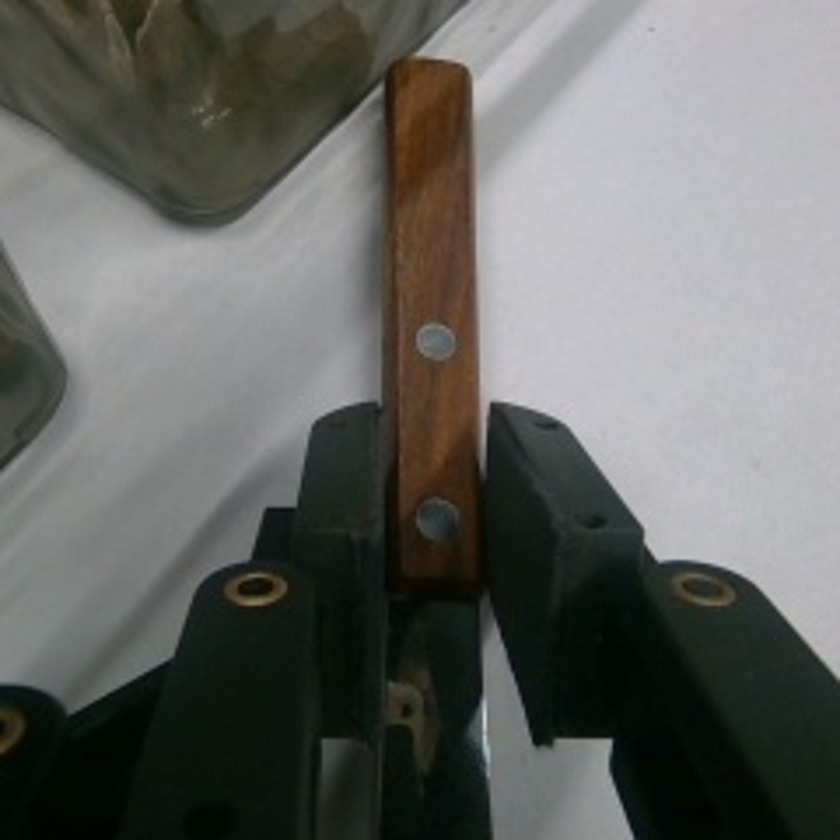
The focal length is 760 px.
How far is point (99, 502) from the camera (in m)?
0.112
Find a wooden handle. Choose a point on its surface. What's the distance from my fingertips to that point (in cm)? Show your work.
Where the fingertips would meet: at (429, 470), depth ≈ 11.4 cm
Wooden handle: at (432, 425), depth ≈ 9.3 cm
Ahead = object depth − fingertip depth = 9.3 − 11.4 = -2.1 cm
Right of the fingertips ≈ -0.1 cm
Down from the fingertips ≈ -0.7 cm
Straight-line distance = √(ahead² + right² + down²) = √((-2.1)² + (-0.1)² + (-0.7)²) = 2.2 cm
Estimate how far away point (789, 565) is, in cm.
11.4
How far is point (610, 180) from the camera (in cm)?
14.3
